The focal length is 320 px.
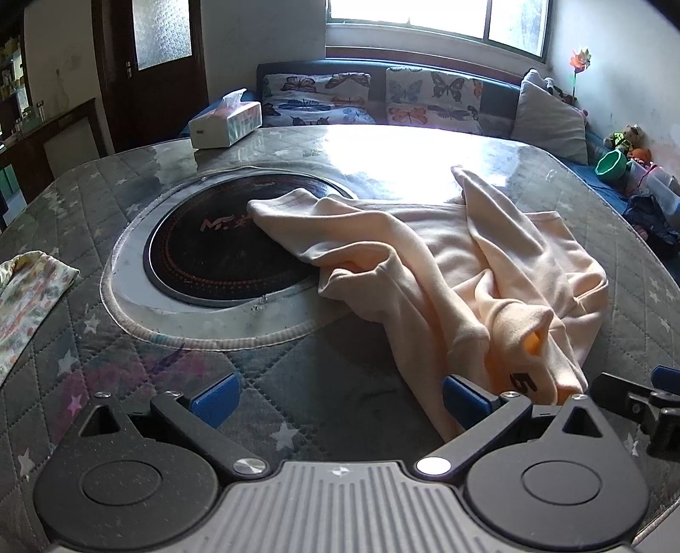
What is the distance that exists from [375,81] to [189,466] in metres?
1.951

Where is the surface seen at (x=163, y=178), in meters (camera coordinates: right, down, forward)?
(-0.265, -0.179, 0.391)

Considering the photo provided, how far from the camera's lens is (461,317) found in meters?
0.157

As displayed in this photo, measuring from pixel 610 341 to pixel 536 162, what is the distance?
17.32 inches

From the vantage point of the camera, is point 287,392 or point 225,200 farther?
point 225,200

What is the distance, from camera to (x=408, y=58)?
1676 millimetres

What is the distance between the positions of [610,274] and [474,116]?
1757 mm

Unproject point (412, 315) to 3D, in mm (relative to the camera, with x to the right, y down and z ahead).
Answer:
(40, 9, 176)

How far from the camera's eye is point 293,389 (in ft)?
0.598

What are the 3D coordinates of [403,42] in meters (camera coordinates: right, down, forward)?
(0.485, -2.001, 1.824)

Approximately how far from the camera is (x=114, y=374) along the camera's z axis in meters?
0.178

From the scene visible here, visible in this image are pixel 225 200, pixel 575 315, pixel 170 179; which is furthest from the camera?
pixel 170 179

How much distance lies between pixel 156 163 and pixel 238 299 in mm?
387

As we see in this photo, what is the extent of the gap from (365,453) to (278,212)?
0.755 feet

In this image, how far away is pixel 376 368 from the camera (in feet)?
0.632

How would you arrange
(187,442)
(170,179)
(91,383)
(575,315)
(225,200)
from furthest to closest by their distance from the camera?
(170,179)
(225,200)
(575,315)
(91,383)
(187,442)

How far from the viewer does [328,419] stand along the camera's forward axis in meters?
0.170

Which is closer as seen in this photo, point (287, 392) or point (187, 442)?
point (187, 442)

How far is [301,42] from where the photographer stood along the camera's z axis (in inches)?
55.90

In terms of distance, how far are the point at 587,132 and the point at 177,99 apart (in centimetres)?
296.1

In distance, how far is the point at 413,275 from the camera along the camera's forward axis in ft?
0.646

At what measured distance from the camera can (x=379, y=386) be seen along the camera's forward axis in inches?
7.25
